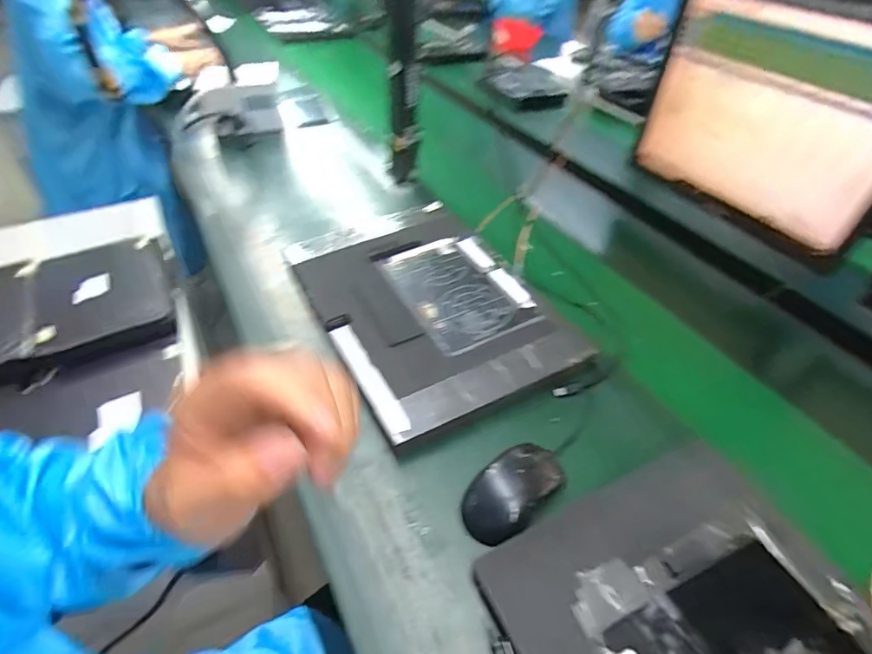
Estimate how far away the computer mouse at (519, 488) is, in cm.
45.6
